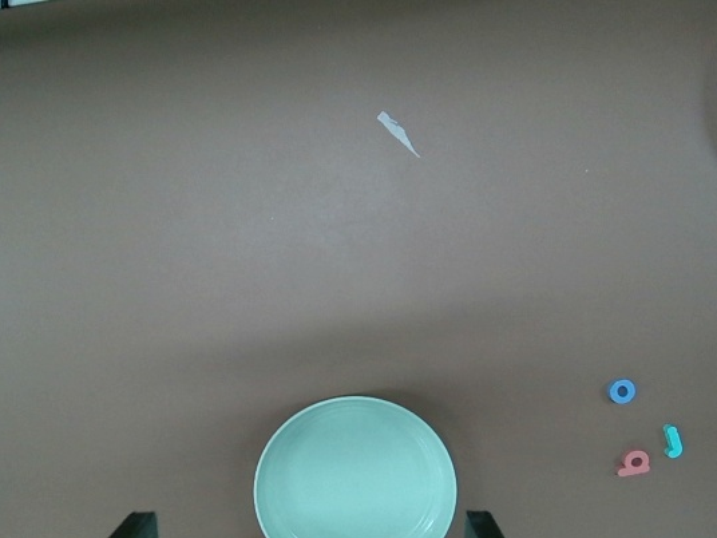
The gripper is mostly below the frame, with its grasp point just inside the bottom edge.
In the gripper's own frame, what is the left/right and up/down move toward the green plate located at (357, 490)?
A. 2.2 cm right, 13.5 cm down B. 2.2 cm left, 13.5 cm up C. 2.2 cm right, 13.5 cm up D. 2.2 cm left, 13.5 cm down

A. 2.2 cm right, 13.5 cm down

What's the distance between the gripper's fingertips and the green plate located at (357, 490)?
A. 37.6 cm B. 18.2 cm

A. 37.6 cm

